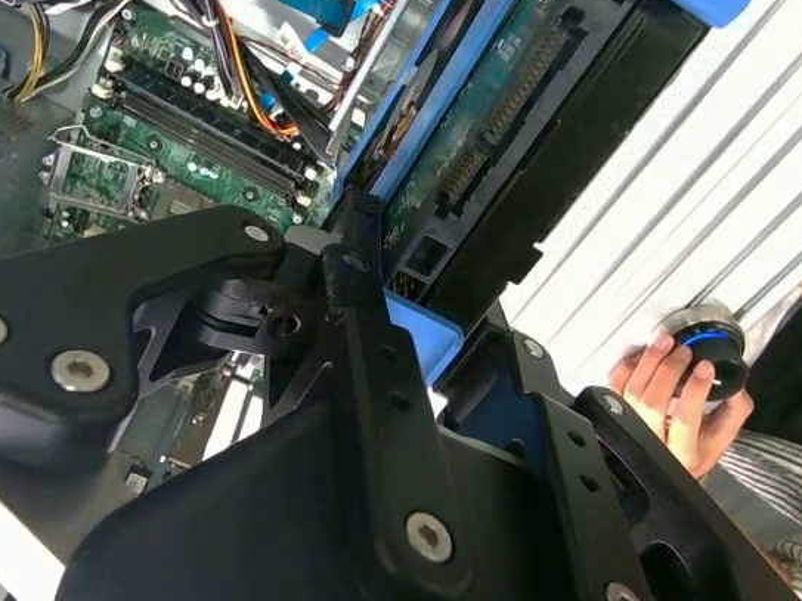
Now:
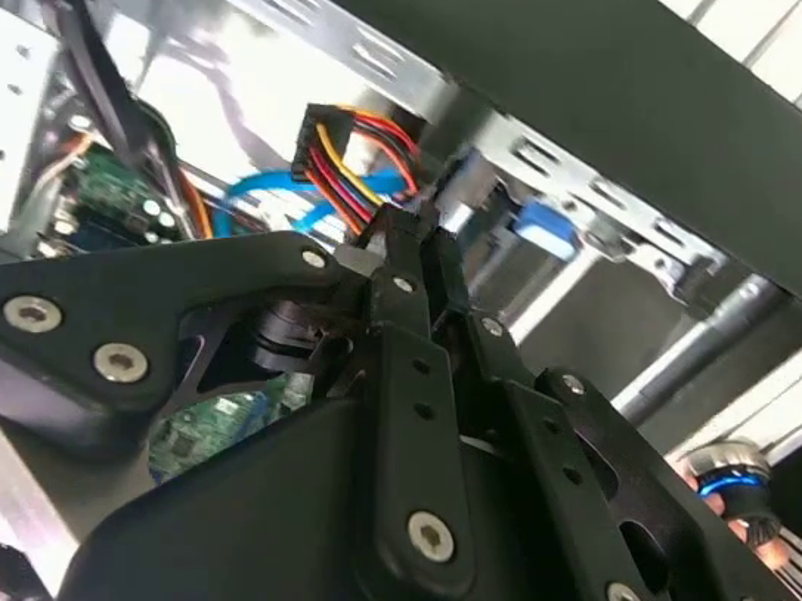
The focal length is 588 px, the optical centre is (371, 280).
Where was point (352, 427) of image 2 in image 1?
on the gripper
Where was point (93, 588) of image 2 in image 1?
on the gripper
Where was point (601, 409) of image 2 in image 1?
on the gripper
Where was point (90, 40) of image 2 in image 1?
out of view
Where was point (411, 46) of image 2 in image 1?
out of view
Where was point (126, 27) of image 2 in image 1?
out of view
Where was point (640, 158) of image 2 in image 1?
out of view
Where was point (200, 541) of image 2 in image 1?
on the gripper
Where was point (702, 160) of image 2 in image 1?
out of view
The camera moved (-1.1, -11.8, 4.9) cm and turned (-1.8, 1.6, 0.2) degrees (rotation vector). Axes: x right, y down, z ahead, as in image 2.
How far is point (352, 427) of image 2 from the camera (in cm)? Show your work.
In image 1: it moves with the camera, so can't triangulate
Depth by eye ≈ 8.6 cm
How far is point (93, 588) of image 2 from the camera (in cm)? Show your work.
In image 1: it moves with the camera, so can't triangulate
Depth by eye ≈ 5.4 cm
